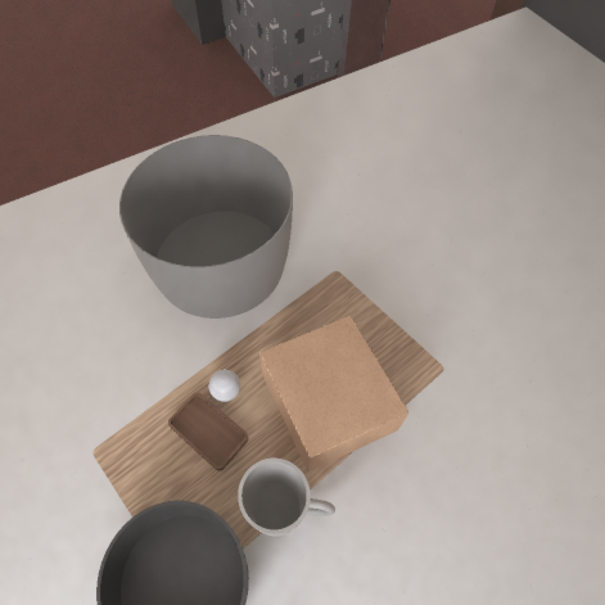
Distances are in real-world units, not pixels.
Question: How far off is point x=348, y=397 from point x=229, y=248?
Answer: 33.4cm

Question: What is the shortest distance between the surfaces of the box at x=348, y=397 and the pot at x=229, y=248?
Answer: 9.3cm

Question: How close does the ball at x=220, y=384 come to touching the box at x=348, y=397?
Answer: 3.4cm

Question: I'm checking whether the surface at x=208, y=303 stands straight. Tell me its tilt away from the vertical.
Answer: 6 degrees

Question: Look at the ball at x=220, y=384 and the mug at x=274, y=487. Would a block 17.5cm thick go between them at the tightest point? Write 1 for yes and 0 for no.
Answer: 0

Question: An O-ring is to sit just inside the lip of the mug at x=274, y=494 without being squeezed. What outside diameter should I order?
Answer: 7.1cm

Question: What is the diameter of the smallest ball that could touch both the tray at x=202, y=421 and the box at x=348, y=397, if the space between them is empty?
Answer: 5.2cm

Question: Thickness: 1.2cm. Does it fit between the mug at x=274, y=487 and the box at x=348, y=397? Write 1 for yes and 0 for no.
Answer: 1

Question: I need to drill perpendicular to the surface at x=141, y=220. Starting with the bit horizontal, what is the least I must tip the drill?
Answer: 4 degrees

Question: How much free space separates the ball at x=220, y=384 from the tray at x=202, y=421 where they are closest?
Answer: 0.7cm

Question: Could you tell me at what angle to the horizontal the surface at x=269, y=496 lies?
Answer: 0 degrees

